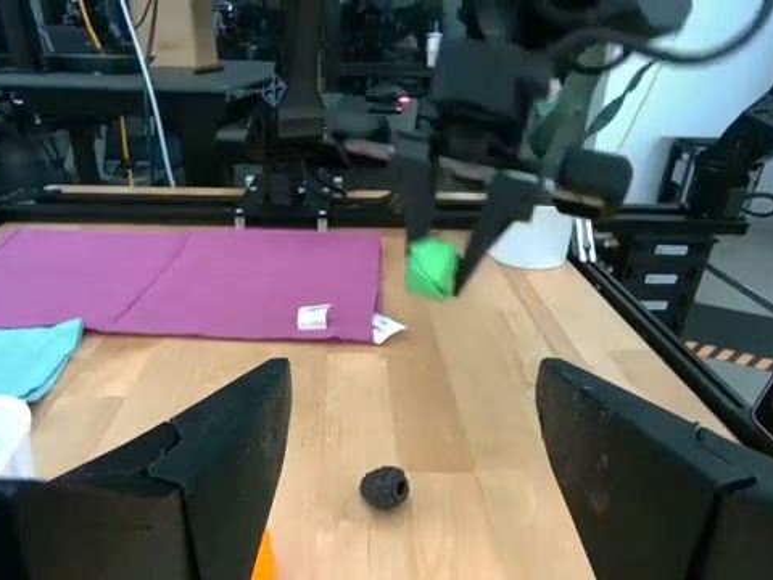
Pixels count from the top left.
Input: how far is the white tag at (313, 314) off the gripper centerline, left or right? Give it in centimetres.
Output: To be in line with the white tag at (313, 314), the fingertips should slide 6.1 cm to the left.
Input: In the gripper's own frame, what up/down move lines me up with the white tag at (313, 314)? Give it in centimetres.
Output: For the arm to point straight at the white tag at (313, 314), its up/down shift in gripper coordinates is 11.7 cm down.
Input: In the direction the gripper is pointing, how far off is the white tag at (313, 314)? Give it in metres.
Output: The remaining forward travel before the fingers are even with the white tag at (313, 314) is 0.326 m.
